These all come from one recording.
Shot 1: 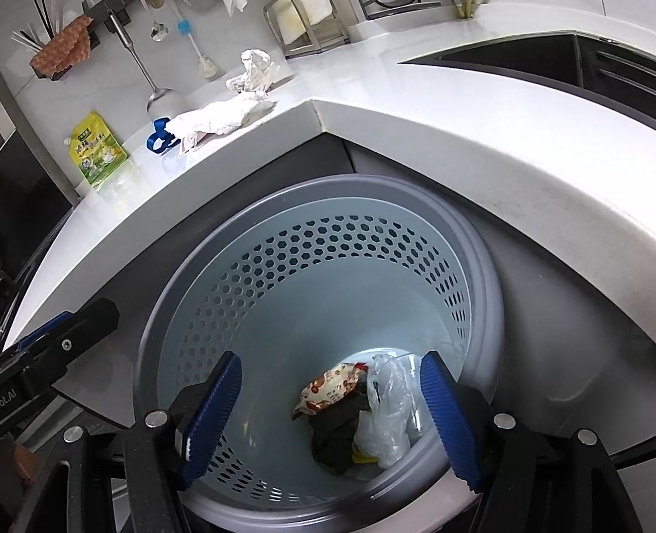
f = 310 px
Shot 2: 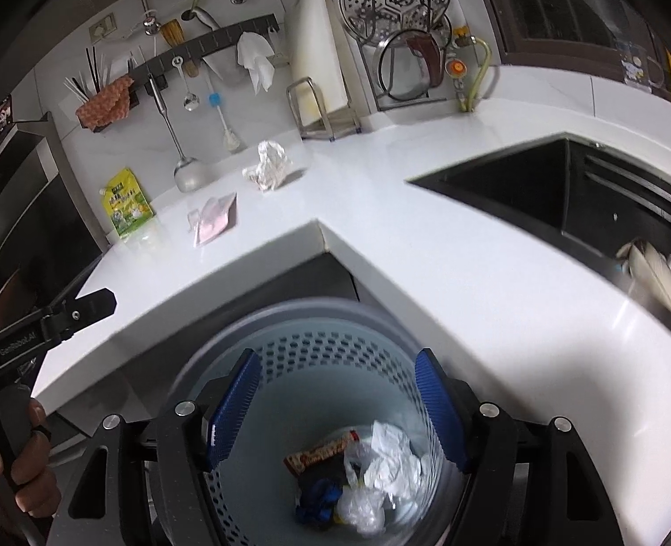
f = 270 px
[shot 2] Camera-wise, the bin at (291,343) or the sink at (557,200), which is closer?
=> bin
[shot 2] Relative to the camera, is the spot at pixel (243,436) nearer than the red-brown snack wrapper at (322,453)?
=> Yes.
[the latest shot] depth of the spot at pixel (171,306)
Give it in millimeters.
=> 223
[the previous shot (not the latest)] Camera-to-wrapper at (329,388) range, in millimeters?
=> 378
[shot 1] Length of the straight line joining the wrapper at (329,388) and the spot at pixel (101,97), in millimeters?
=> 841
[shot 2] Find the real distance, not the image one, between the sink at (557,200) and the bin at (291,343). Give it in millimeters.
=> 499
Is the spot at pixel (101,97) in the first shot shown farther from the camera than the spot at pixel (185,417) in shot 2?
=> Yes.
